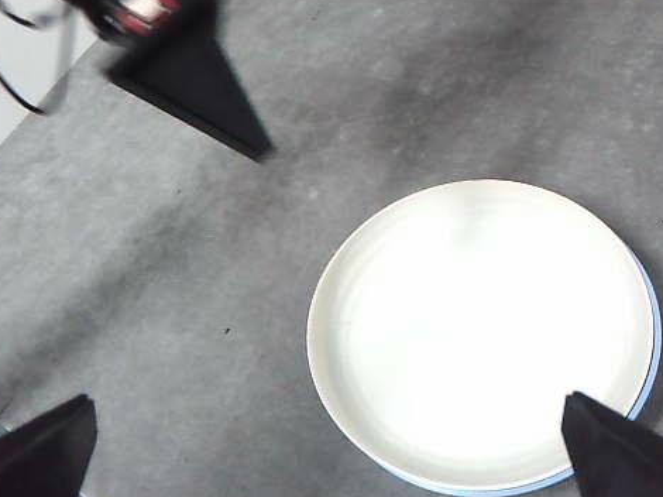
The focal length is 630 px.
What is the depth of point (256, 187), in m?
0.565
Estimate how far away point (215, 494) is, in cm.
41.9
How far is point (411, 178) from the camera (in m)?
0.501
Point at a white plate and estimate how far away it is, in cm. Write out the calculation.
Location: (481, 301)
Edge pixels: (359, 447), (603, 224)
Size in the image = √((603 − 359)² + (447 − 224)²) = 331 px
Real size ≈ 19.8 cm
Depth = focal length × real size ÷ size in the image = 630 × 19.8 ÷ 331 = 37.7 cm
